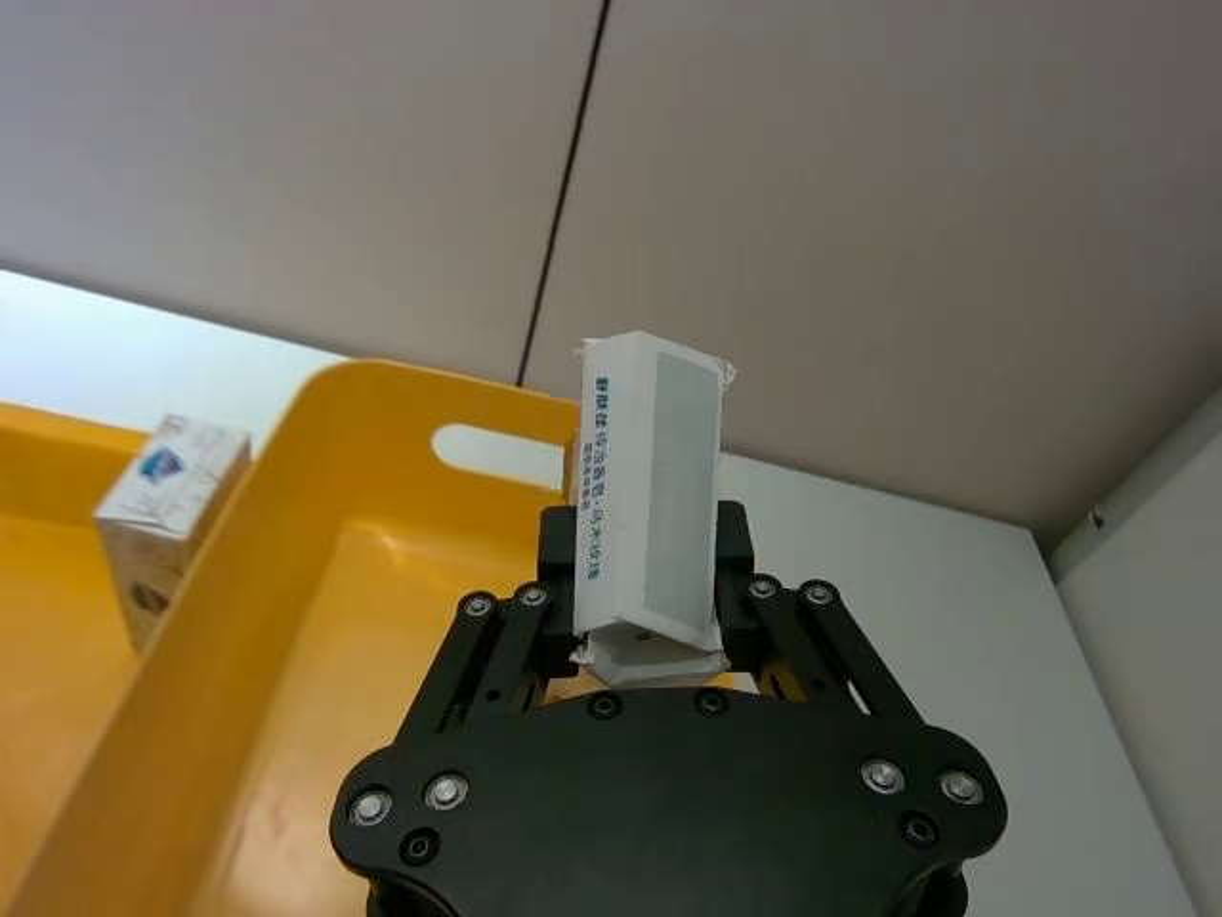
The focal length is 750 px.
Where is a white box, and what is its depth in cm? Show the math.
Position in the image: (650, 449)
Endpoints: (578, 506), (717, 510)
Size in the image = sqrt((717 - 578)^2 + (510 - 506)^2) = 139 px
True size: about 2.9 cm
Distance from the camera = focal length * true size / size in the image = 750 * 2.9 / 139 = 15.6 cm
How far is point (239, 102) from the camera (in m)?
0.411
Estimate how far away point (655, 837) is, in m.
0.101
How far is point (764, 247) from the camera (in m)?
0.435
